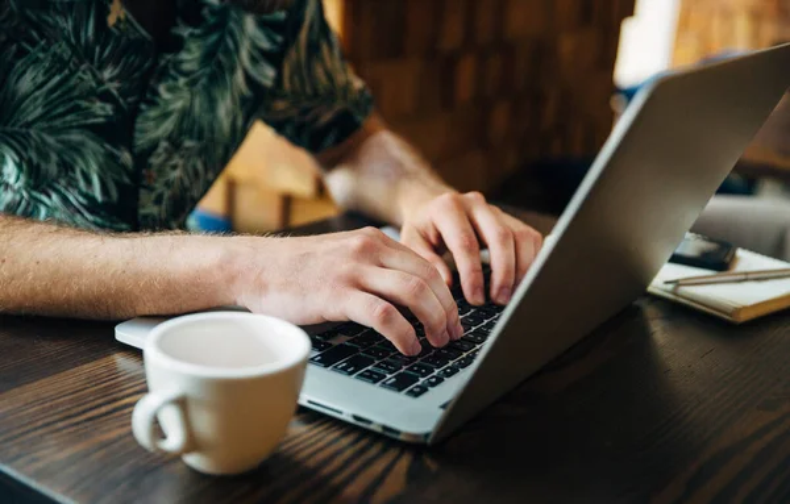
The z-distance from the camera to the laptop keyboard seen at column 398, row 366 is 95 cm.
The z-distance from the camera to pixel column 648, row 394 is 97 cm.
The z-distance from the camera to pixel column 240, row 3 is 140 cm.
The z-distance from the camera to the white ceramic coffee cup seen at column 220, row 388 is 78 cm.
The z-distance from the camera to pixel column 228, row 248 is 104 cm.
